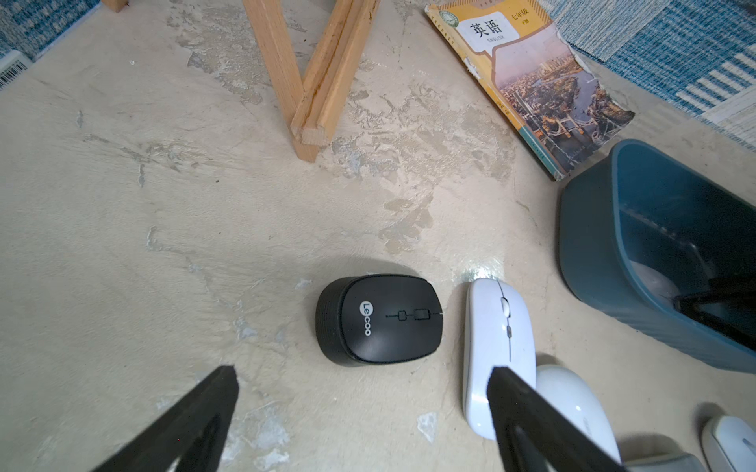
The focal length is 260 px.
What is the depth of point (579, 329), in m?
0.248
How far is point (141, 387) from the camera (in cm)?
15.6
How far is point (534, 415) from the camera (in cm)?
7.8
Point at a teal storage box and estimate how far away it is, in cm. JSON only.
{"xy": [657, 231], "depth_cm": 31.2}
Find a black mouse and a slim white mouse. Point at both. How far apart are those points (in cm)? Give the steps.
Black mouse: pixel (379, 317), depth ≈ 17.5 cm
Slim white mouse: pixel (500, 345), depth ≈ 19.7 cm
Gap across the image ≈ 9.5 cm
Depth gap = 19.7 - 17.5 = 2.2 cm
Distance = sqrt(gap across the image^2 + depth gap^2) = sqrt(9.5^2 + 2.2^2) = 9.8 cm
